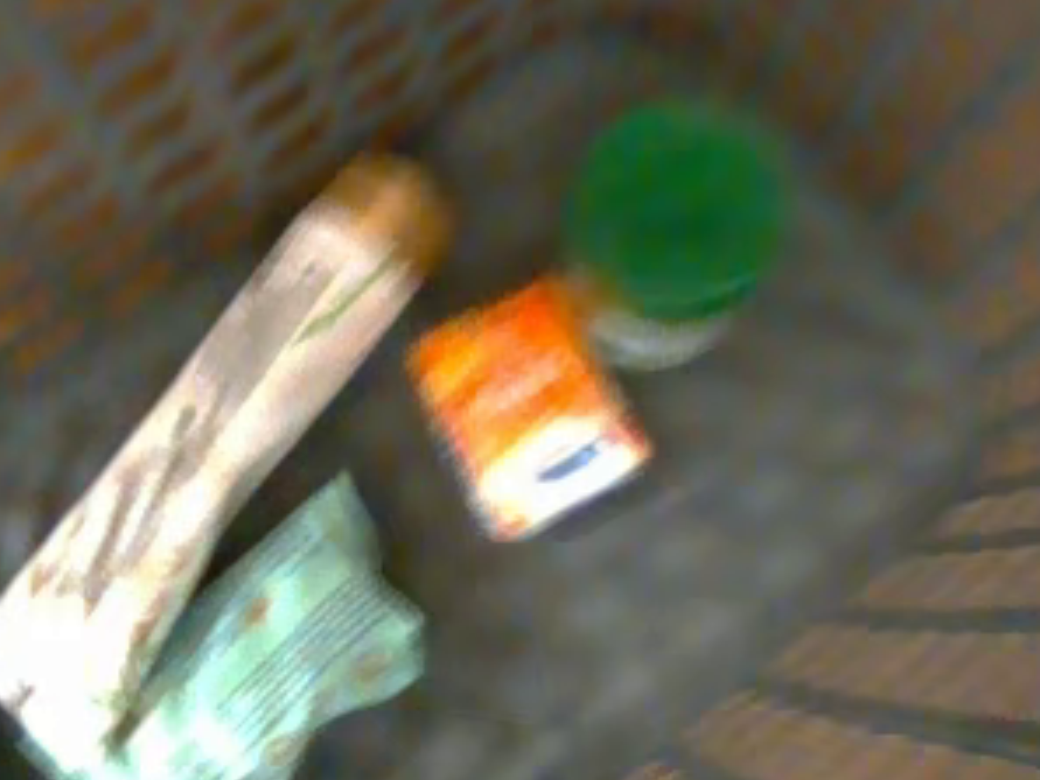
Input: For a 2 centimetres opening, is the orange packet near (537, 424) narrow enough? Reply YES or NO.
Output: NO
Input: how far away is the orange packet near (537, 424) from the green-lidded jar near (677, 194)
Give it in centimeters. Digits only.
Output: 8.9
